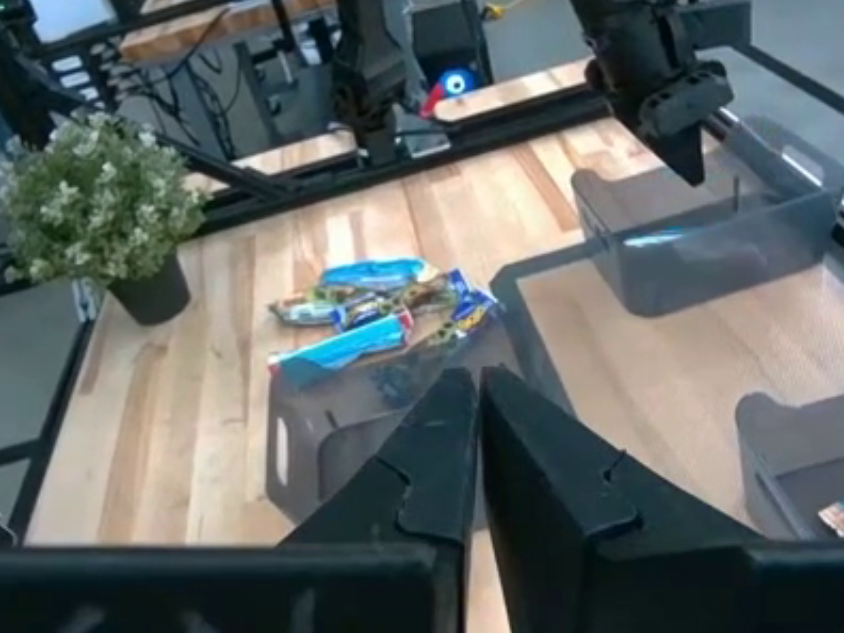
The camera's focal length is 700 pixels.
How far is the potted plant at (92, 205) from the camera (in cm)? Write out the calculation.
Physical size ≈ 16.2 cm
Edge pixels: (9, 173), (180, 240)
Size in the image = √((180 − 9)² + (240 − 173)²) = 184 px
Depth = focal length × physical size / size in the image = 700 × 16.2 / 184 = 61.6 cm
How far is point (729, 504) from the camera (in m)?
0.442
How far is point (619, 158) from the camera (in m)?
0.784
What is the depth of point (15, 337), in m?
2.297
